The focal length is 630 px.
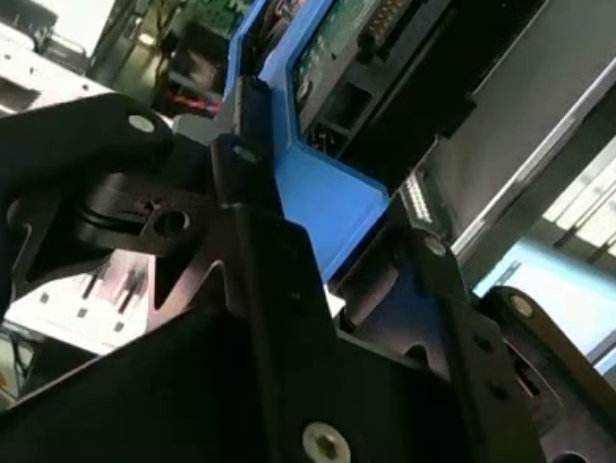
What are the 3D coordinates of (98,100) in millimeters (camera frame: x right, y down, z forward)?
(-37, -23, 106)

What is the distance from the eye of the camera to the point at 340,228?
0.442ft

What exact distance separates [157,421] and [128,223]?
0.147 feet

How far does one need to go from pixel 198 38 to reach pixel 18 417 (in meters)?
0.345

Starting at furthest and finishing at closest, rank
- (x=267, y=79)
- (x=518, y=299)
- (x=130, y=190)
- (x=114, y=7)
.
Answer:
(x=114, y=7), (x=267, y=79), (x=518, y=299), (x=130, y=190)

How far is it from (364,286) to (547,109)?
0.878 ft

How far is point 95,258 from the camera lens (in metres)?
0.103

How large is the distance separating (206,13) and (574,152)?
0.860 ft

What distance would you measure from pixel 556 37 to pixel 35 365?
4.201 ft

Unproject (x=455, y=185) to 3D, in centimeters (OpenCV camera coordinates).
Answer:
(9.8, -3.1, 42.6)

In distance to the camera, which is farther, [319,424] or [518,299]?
[518,299]

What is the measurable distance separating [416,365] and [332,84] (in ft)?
0.201

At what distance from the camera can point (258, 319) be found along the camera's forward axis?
7.8 cm

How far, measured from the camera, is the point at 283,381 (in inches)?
2.83

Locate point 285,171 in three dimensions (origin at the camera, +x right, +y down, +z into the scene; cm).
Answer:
(-0.5, -1.2, 12.7)

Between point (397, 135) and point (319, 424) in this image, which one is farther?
point (397, 135)

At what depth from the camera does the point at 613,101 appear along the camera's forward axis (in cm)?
32.3

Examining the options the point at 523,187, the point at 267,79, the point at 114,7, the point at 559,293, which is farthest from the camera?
the point at 559,293

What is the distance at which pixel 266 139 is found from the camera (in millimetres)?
133

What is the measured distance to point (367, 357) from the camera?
92 mm

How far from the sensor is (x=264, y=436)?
0.216 feet

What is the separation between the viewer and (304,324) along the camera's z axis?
8.2 centimetres

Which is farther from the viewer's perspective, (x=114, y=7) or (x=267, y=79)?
(x=114, y=7)
